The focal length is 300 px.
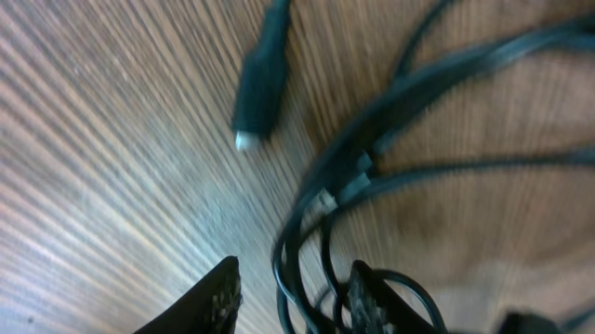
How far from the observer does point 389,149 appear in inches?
4.01

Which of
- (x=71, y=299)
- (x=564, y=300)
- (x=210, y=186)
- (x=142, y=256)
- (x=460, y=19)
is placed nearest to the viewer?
(x=460, y=19)

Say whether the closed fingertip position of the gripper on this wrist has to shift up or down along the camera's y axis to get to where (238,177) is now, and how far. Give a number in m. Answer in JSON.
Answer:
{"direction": "up", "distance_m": 0.030}

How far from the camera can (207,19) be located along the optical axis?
0.073 metres

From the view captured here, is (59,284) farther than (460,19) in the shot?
Yes

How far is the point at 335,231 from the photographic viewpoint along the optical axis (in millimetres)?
128

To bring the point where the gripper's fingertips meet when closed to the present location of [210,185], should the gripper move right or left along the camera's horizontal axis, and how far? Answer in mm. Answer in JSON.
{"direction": "left", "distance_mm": 30}

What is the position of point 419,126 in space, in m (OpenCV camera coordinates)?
(0.039, -0.013, 0.096)

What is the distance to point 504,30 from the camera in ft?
0.257

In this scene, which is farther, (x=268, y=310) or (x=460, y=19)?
(x=268, y=310)

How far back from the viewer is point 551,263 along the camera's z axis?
0.514ft

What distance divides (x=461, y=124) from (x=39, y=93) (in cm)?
12.5

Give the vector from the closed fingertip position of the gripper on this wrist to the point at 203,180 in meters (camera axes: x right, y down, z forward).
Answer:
(-0.032, -0.029, 0.011)

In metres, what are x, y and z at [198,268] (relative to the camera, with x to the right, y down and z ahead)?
(-0.047, 0.048, 0.142)

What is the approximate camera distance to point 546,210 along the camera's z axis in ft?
0.418

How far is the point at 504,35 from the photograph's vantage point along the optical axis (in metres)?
0.079

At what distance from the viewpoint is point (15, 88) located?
81mm

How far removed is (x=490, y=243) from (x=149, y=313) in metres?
0.183

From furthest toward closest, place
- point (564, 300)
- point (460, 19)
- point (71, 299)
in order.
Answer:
point (564, 300) > point (71, 299) > point (460, 19)

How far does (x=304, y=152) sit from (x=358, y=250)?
6.3cm

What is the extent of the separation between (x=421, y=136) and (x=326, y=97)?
36 mm

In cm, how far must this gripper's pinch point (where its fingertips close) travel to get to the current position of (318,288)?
6.8

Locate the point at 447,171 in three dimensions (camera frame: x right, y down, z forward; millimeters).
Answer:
(55, 1, 110)

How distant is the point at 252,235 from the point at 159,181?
44 millimetres

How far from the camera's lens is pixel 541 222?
133mm

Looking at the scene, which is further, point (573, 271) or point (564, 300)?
point (564, 300)

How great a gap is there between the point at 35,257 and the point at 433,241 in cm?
17.7
